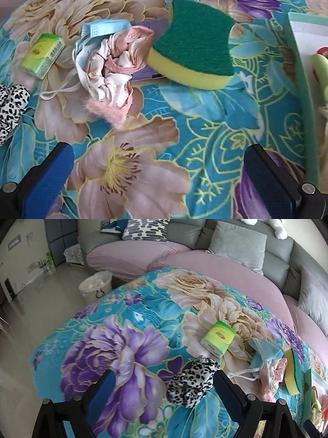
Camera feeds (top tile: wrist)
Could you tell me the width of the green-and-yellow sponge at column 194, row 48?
7 centimetres
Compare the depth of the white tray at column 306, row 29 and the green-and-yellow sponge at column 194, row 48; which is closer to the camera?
the green-and-yellow sponge
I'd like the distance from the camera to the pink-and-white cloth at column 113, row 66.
19 centimetres
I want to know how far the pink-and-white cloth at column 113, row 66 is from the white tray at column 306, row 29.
24 centimetres
